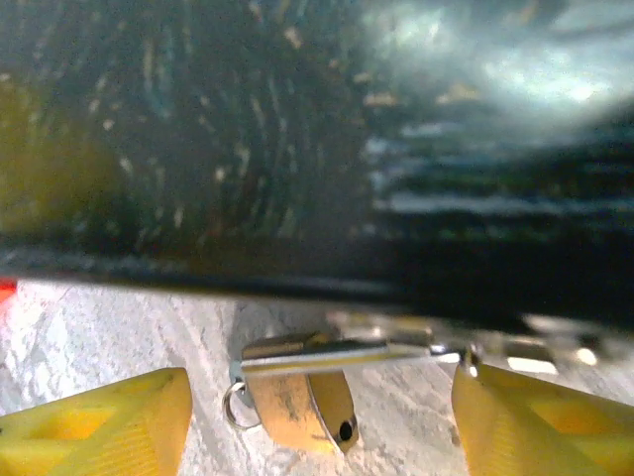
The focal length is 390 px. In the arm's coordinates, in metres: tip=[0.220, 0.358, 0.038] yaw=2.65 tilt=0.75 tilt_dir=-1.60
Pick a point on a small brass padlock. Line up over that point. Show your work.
Small brass padlock: at (290, 410)
Spot straight below the gripper: (322, 385)
Gap right in the picture ≈ -0.010 m
Gap up in the picture ≈ -0.007 m
Picture right, in the arm's axes = (cos(yaw), sin(yaw)) = (cos(2.65), sin(2.65)) = (-0.882, 0.472)
Picture up, in the arm's axes = (-sin(yaw), cos(yaw)) = (-0.472, -0.882)
Move = gap right * picture right + gap up * picture up = -0.010 * (-0.882, 0.472) + (-0.007) * (-0.472, -0.882) = (0.012, 0.001) m
New position = tip + move = (0.220, 0.358) + (0.012, 0.001) = (0.232, 0.359) m
Distance to move = sqrt(0.012^2 + 0.001^2) = 0.012 m
Lined up to begin with (within 0.02 m)? 0.012 < 0.02, so yes
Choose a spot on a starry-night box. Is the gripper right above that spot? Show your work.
Starry-night box: at (249, 138)
Spot straight below the gripper: (322, 385)
Gap right in the picture ≈ 0.022 m, ignoring height (the point only appears left of the landing spot because of the viewpoint)
Gap up in the picture ≈ 0.029 m
Picture right, in the arm's axes = (cos(yaw), sin(yaw)) = (cos(2.65), sin(2.65)) = (-0.882, 0.472)
Picture up, in the arm's axes = (-sin(yaw), cos(yaw)) = (-0.472, -0.882)
Move = gap right * picture right + gap up * picture up = 0.022 * (-0.882, 0.472) + 0.029 * (-0.472, -0.882) = (-0.033, -0.015) m
New position = tip + move = (0.220, 0.358) + (-0.033, -0.015) = (0.187, 0.343) m
Distance to move = sqrt((-0.033)^2 + (-0.015)^2) = 0.036 m
Lined up (within 0.02 m)? 0.036 >= 0.02, so no
